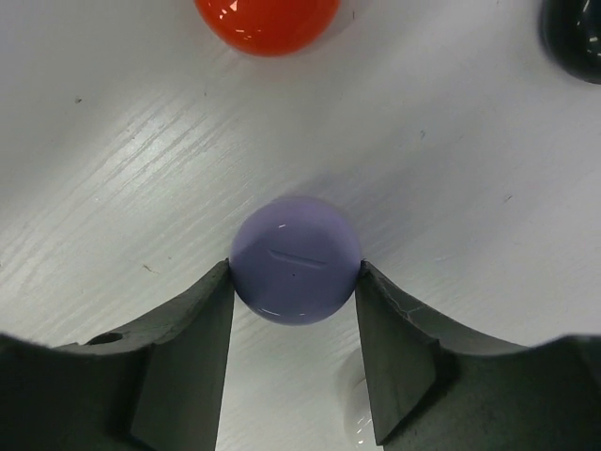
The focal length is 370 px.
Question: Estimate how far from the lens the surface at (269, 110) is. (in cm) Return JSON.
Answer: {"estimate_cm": 13.3}

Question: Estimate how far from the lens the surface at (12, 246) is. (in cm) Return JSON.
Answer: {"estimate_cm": 14.8}

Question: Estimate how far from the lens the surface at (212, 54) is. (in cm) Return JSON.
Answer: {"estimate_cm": 12.8}

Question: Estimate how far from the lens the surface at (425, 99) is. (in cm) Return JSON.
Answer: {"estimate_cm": 13.2}

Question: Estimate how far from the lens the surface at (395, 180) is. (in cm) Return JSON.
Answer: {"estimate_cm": 14.1}

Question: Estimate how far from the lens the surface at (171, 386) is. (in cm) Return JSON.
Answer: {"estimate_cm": 7.2}

